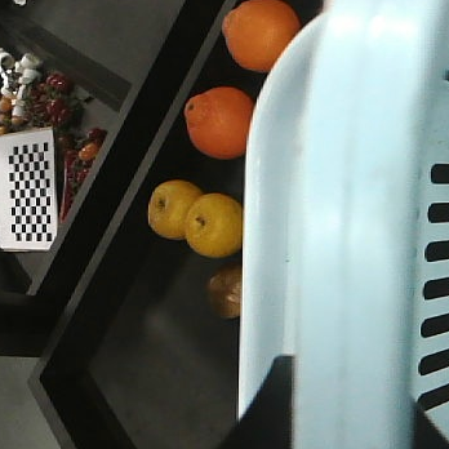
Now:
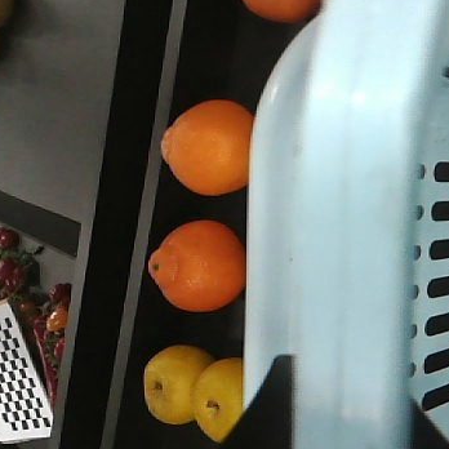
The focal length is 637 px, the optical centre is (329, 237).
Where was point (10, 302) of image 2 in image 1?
[53, 131]
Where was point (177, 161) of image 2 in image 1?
[232, 34]
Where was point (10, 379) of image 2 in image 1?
[30, 196]
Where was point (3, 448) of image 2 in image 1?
[2, 254]
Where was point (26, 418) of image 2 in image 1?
[32, 231]
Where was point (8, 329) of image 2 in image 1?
[43, 152]
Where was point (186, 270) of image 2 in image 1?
[212, 117]
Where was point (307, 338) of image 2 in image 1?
moved
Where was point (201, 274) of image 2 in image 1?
[223, 123]
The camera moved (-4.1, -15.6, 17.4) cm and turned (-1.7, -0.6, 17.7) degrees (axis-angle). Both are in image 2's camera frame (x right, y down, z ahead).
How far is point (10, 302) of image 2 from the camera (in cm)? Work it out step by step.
In image 1: (53, 131)
Lens distortion: small
With the camera's turn undone = (53, 131) rotated by (1.7, 0.6, -17.7) degrees = (38, 200)
Disparity in y = 200 - 302 = -102 px
Pixels from centre = 200 - 237 = -37 px
Depth = (focal length × move down - pixels from centre × move ahead) / disparity = (637 × (-15.6) - (-37) × 17.4) / (-102) = (-9937.2 - (-643.8)) / (-102) = -9293.4 / (-102) = 91.1 cm
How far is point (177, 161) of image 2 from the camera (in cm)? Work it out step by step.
In image 1: (232, 34)
Lens distortion: small
With the camera's turn undone = (232, 34) rotated by (1.7, 0.6, -17.7) degrees = (177, 52)
Disparity in y = 52 - 161 = -109 px
Pixels from centre = 52 - 237 = -185 px
Depth = (focal length × move down - pixels from centre × move ahead) / disparity = (637 × (-15.6) - (-185) × 17.4) / (-109) = (-9937.2 - (-3219)) / (-109) = -6718.2 / (-109) = 61.6 cm
